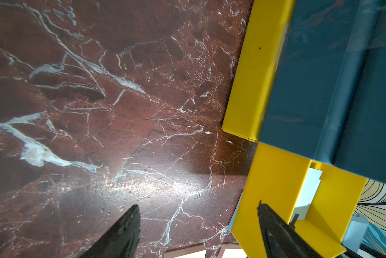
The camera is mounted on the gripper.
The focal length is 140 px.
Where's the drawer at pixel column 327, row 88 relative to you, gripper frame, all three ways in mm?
right 110, then up 61, then forward 61
